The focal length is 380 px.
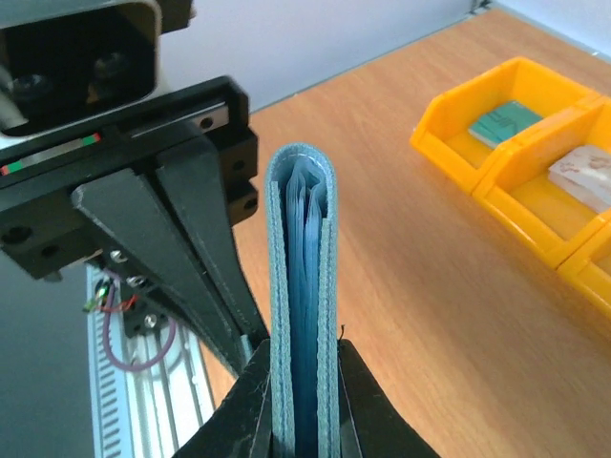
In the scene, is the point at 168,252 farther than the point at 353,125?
No

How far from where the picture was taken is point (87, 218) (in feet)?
0.369

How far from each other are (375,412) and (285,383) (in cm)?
1.9

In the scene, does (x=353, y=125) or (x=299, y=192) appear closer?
(x=299, y=192)

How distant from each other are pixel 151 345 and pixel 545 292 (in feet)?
1.452

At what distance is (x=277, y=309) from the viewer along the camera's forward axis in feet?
0.252

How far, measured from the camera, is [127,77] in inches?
4.05

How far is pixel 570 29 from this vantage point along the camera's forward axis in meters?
0.619

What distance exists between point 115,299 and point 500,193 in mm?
481

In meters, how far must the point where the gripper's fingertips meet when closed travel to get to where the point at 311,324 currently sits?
0.020

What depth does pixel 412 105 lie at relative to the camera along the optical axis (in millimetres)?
598

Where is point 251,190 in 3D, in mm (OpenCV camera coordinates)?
(-24, -17, 177)

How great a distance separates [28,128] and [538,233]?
0.418m

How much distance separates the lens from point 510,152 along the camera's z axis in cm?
39.9

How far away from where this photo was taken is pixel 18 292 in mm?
534

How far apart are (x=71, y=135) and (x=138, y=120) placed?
22 millimetres

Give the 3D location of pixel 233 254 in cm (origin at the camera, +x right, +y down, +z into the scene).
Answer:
(-2.2, 0.9, 11.8)

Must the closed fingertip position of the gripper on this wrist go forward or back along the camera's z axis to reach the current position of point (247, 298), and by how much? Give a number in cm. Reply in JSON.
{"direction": "forward", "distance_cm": 2.0}

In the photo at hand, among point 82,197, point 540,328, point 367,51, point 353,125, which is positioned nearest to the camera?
point 82,197

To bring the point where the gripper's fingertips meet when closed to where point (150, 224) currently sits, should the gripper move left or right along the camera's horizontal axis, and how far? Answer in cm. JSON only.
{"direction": "left", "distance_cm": 4.7}

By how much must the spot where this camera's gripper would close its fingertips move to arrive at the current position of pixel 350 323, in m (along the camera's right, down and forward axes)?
(0.052, 0.074, 0.317)

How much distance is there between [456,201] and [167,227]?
433mm

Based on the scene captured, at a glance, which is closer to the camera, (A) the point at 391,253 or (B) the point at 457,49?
(A) the point at 391,253

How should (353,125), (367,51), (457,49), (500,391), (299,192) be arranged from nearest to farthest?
(299,192), (500,391), (353,125), (457,49), (367,51)

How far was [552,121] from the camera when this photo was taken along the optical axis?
41.2 centimetres

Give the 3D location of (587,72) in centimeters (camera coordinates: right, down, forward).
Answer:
(42.9, -23.1, 55.9)

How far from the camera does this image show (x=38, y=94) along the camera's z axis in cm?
8.9
